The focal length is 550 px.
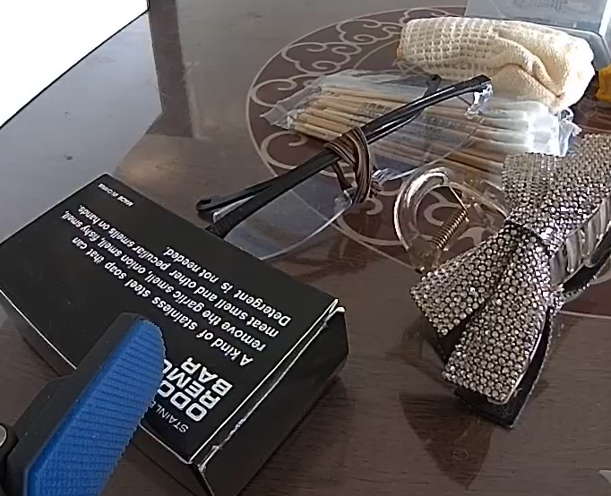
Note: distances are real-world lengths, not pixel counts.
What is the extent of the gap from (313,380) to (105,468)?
70 millimetres

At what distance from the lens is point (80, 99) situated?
0.311 metres

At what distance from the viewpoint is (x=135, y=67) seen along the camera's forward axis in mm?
342

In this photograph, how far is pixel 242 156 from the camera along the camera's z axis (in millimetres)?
259

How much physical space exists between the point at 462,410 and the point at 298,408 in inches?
1.97

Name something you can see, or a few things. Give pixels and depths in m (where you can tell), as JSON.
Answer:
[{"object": "rhinestone bow hair clip", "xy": [520, 267], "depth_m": 0.136}, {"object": "clear lidded plastic tub", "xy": [538, 3]}, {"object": "dark-framed clear glasses", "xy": [305, 186]}]

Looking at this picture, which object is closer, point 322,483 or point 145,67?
point 322,483

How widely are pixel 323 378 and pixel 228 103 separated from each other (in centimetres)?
19.0

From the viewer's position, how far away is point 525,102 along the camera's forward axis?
234 mm

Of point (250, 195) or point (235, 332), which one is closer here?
point (235, 332)

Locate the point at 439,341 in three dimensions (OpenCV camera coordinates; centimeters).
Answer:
(4.3, 3.2, 17.8)

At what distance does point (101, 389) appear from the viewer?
9.4cm

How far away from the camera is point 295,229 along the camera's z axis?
0.716ft

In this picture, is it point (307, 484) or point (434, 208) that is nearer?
point (307, 484)

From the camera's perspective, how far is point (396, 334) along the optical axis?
0.182 m

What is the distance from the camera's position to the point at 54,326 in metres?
0.141

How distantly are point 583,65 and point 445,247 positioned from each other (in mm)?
135

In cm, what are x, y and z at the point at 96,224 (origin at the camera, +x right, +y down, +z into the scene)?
(-6.8, -0.6, 16.9)
